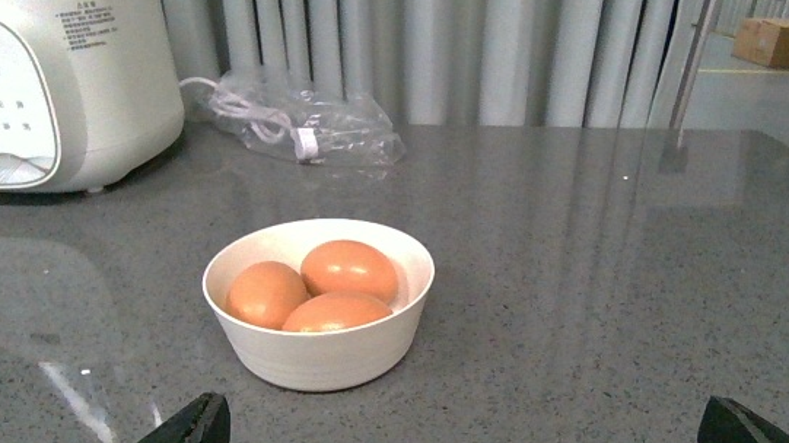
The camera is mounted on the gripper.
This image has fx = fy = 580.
When the cream-white appliance @ (61, 92) is moved to the white bowl @ (343, 359), does it go right or left in the photo?
right
In this wrist-camera shot, is the top egg @ (343, 264) to the right or the left of the cream-white appliance @ (61, 92)?
right
From this view, does the white bowl @ (343, 359) appear narrower than 26 centimeters? Return a boolean.
true
Does sliding the cream-white appliance @ (61, 92) across to the white bowl @ (343, 359) bring it closer to the camera or take it farther from the camera?
closer
With the cream-white appliance @ (61, 92) as the fixed target, is the white bowl @ (343, 359) moved down or up in the image?
up
Image-space vertical direction of the top egg @ (343, 264) relative to the cream-white appliance @ (61, 92): up or down?
down
